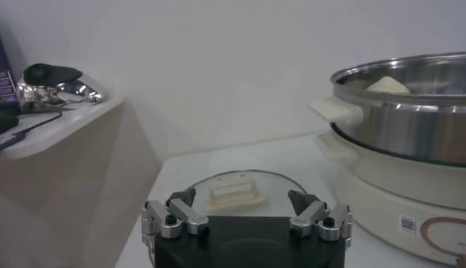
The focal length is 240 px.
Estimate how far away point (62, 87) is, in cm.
56.9
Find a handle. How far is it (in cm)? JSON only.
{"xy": [337, 111], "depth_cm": 31.1}
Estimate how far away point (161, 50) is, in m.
0.616
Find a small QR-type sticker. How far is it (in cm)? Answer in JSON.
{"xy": [406, 221], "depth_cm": 29.8}
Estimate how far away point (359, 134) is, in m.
0.312
